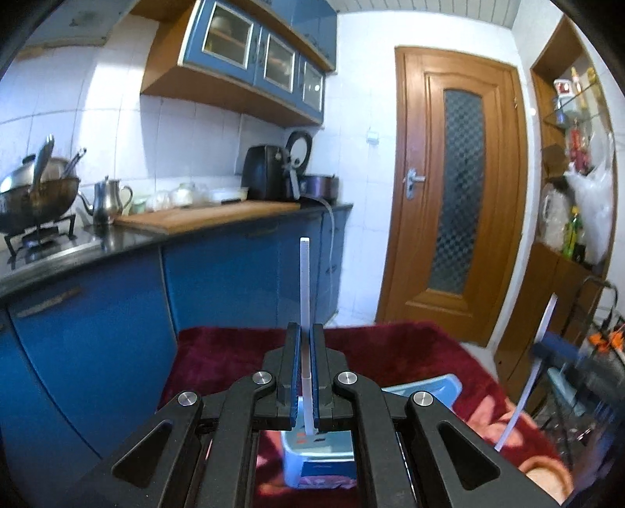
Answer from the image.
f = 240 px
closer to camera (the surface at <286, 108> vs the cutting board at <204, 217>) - The cutting board at <204, 217>.
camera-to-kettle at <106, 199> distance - 22.8in.
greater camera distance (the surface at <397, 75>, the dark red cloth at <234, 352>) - The surface at <397, 75>.
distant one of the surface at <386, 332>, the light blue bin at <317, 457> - The surface at <386, 332>.
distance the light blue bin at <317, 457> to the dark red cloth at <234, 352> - 12.0in.
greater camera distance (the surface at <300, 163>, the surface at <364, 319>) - The surface at <364, 319>.
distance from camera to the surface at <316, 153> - 58.7in.
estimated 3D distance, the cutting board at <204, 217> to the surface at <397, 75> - 57.0in.
